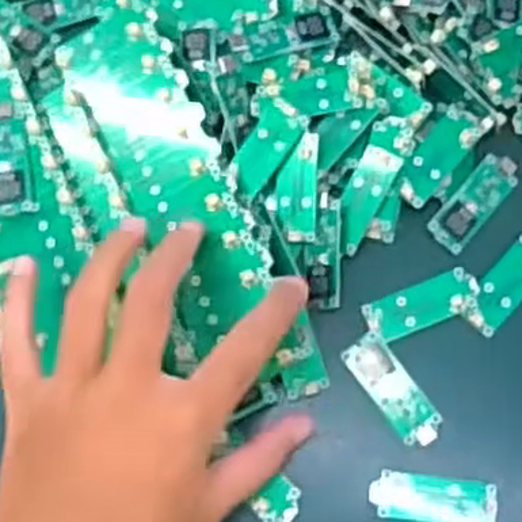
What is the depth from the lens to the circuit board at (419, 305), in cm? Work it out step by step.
Edges: (366, 328), (476, 285)
Actual size across the view ≈ 5.2 cm
Size in pixels = √((476 − 366)² + (328 − 285)²) = 118 px
Focal length ≈ 920 px
Distance = focal length × actual size ÷ size in pixels = 920 × 5.2 ÷ 118 = 40.5 cm
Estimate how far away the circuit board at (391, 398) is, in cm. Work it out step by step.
Edges: (355, 342), (433, 443)
Actual size across the view ≈ 5.5 cm
Size in pixels = √((433 − 355)² + (443 − 342)²) = 128 px
Distance = focal length × actual size ÷ size in pixels = 920 × 5.5 ÷ 128 = 39.5 cm
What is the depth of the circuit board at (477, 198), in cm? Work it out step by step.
Edges: (510, 159), (438, 244)
Actual size across the view ≈ 5.2 cm
Size in pixels = √((510 − 438)² + (244 − 159)²) = 111 px
Distance = focal length × actual size ÷ size in pixels = 920 × 5.2 ÷ 111 = 43.1 cm
